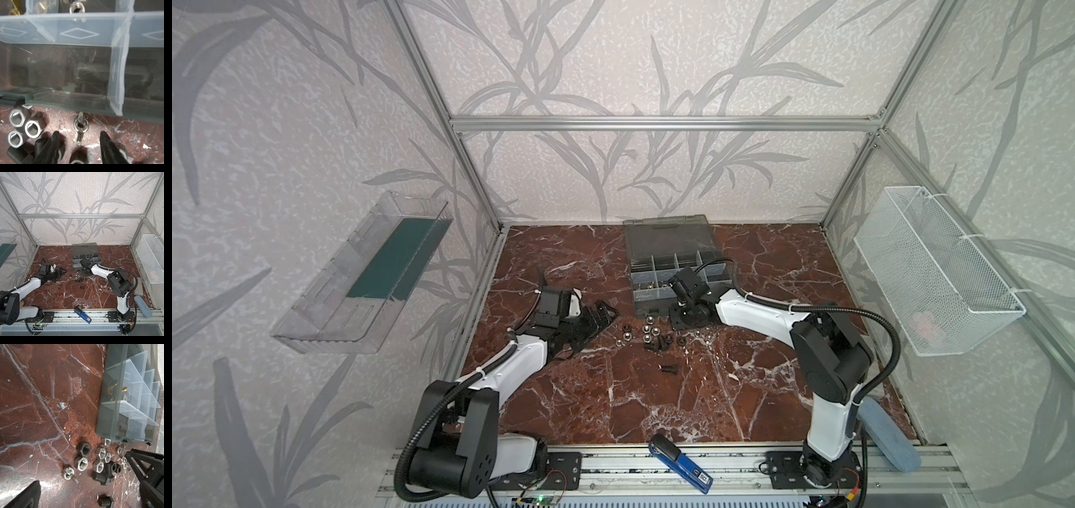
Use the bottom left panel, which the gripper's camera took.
**Report the distance the hex nuts @ x=100, y=453 lies ahead of the fingertips along the gripper's heading.
A. 12 cm B. 8 cm**
A. 12 cm

**How should I move, left or right, to get my gripper in line with the hex nuts @ x=100, y=453?
A. left B. right**
B. right

